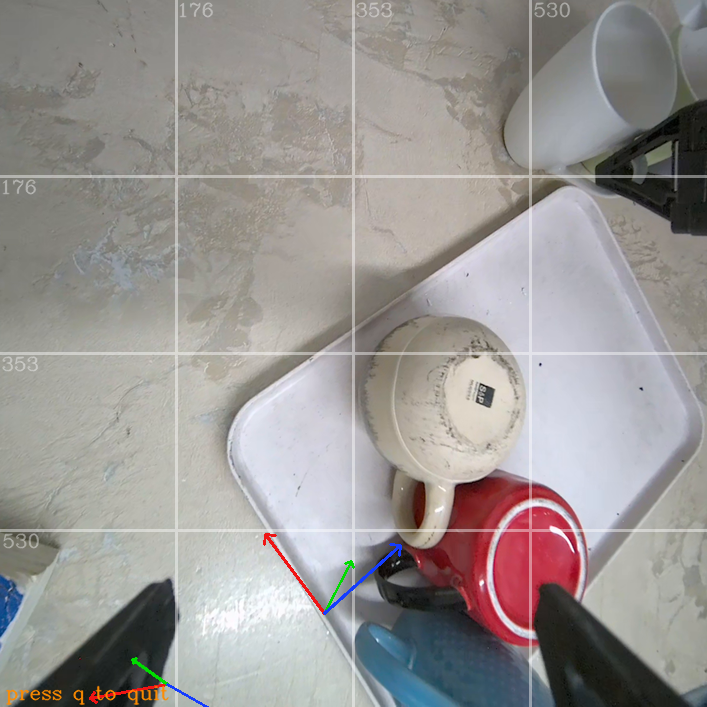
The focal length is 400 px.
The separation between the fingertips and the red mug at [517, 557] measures 170 millimetres.
